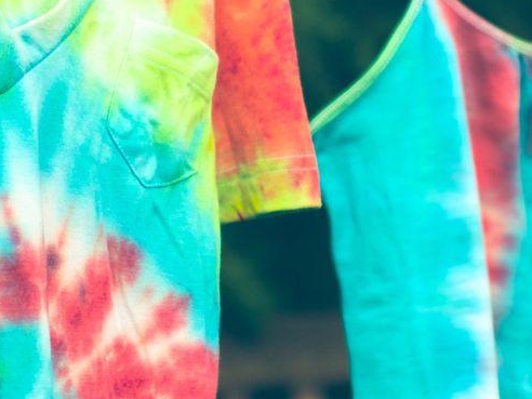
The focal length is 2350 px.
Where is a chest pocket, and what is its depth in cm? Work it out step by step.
Location: (161, 103)
Edge pixels: (155, 184), (168, 26)
Span in the image = √((168 - 155)² + (184 - 26)²) = 159 px
Actual span ≈ 7.5 cm
Distance = focal length · actual span / span in the image = 2350 · 7.5 / 159 = 110.8 cm
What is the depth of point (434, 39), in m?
1.259
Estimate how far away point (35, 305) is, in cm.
104.4
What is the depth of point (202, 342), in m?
1.121
